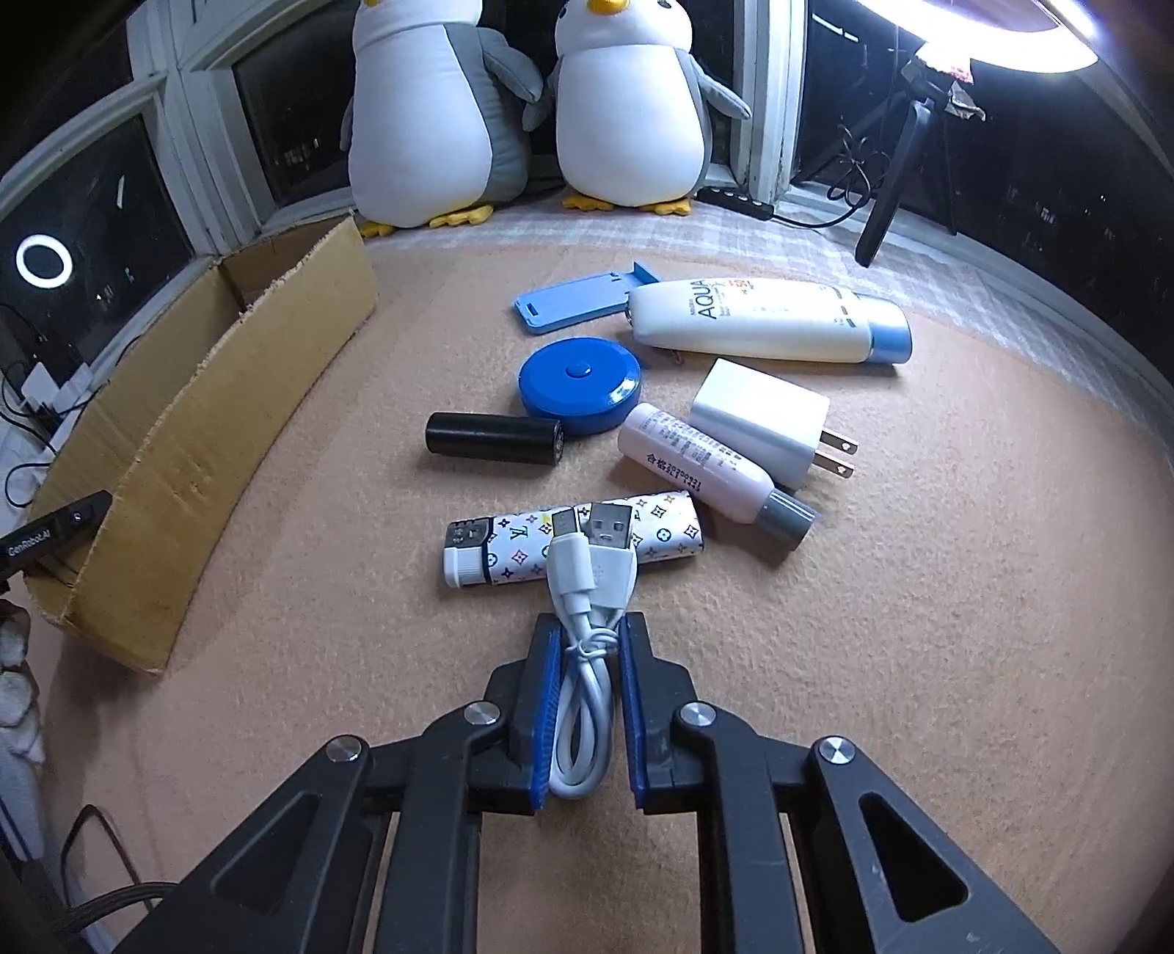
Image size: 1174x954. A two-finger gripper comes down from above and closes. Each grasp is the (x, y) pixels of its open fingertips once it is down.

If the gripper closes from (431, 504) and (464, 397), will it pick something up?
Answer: Yes

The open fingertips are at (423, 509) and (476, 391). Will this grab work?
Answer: Yes

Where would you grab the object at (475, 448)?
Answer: [[484, 409], [500, 491]]

